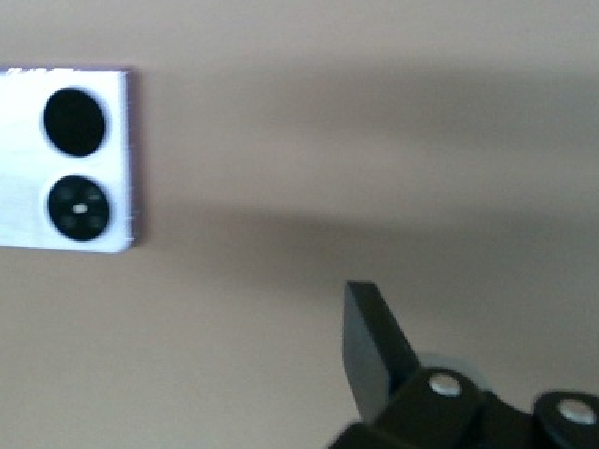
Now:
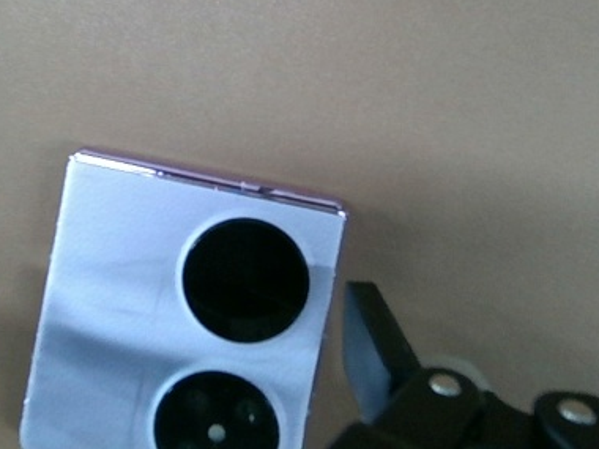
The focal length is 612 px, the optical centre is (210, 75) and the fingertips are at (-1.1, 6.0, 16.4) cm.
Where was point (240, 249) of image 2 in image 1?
[70, 104]
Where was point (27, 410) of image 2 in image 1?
out of view
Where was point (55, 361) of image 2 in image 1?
out of view
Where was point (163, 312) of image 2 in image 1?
[37, 148]
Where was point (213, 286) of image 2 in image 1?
[60, 127]
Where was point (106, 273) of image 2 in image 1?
[2, 133]
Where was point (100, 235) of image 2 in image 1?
out of view
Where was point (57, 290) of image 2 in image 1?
out of view
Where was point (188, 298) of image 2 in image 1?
[48, 137]
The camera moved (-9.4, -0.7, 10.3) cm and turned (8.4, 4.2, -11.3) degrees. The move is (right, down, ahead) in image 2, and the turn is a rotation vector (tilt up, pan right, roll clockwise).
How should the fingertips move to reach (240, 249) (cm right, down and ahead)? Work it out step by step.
Match in image 1: (70, 104)
Lens distortion: small
Corrected for the turn = (70, 104) rotated by (-8.4, -4.2, 11.3) degrees = (8, 162)
Shift in x = 8 - 240 = -232 px
Pixels from centre = 8 - 210 = -202 px
Depth = (focal length * move right - pixels from centre * move ahead) / shift = (612 * (-9.4) - (-202) * 10.3) / (-232) = (-5752.8 - (-2080.6)) / (-232) = -3672.2 / (-232) = 15.8 cm
Right of the camera = (x - centre x) * depth / focal length = (240 - 210) * 15.8 / 612 = 0.8 cm
Down from the camera = (y - centre y) * depth / focal length = (249 - 75) * 15.8 / 612 = 4.5 cm
Offset = (right, down, depth) - fingertips = (0.8, 4.5, 15.8) - (-1.1, 6.0, 16.4) = (1.9, -1.5, -0.6) cm
Would closing now pinch that exact spot? maybe
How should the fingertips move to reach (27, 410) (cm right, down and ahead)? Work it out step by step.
Match in image 1: out of view, so can't triangulate
Estimated depth: about 16.4 cm
Right of the camera: about -5.0 cm
Down from the camera: about 9.1 cm
Offset = (right, down, depth) - fingertips = (-5.0, 9.1, 16.4) - (-1.1, 6.0, 16.4) = (-3.9, 3.1, 0.0) cm
Would closing now pinch that exact spot? no
